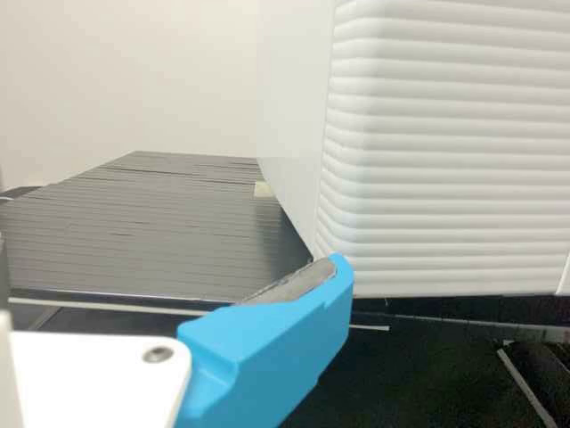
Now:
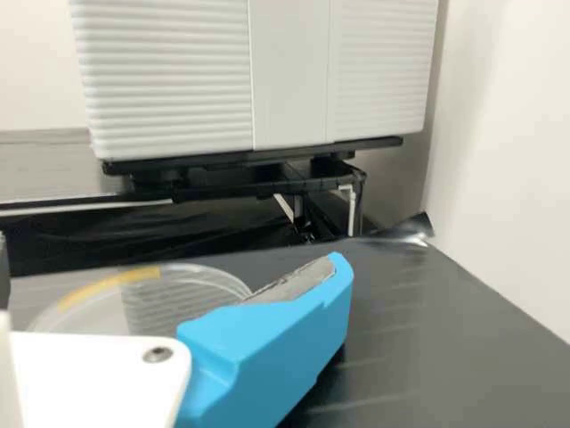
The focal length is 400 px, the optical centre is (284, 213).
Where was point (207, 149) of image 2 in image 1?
[489, 291]
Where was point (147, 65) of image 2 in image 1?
[439, 170]
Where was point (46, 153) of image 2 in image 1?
[205, 199]
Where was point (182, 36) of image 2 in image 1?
[502, 129]
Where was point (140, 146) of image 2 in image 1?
[397, 282]
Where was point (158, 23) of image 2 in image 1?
[473, 110]
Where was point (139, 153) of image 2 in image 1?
[393, 291]
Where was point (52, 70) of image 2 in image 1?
[206, 98]
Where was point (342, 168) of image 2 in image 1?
out of view
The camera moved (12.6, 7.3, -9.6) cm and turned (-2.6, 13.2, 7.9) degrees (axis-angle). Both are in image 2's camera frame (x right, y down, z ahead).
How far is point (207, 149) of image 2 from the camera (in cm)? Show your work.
In image 1: (489, 291)
Lens distortion: small
Corrected for the turn = (489, 291) rotated by (2.6, -13.2, -7.9) degrees = (389, 246)
Disparity in x = 389 - 207 = 182 px
Pixels from centre = 389 - 284 = 105 px
Depth = (focal length * move right - pixels from centre * move ahead) / disparity = (400 * 12.6 - 105 * (-9.6)) / 182 = (5040 - (-1008)) / 182 = 6048 / 182 = 33.2 cm
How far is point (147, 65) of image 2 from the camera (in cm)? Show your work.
In image 1: (439, 170)
Lens distortion: small
Corrected for the turn = (439, 170) rotated by (2.6, -13.2, -7.9) degrees = (333, 141)
Disparity in x = 333 - 147 = 186 px
Pixels from centre = 333 - 284 = 49 px
Depth = (focal length * move right - pixels from centre * move ahead) / disparity = (400 * 12.6 - 49 * (-9.6)) / 186 = (5040 - (-470.4)) / 186 = 5510.4 / 186 = 29.6 cm
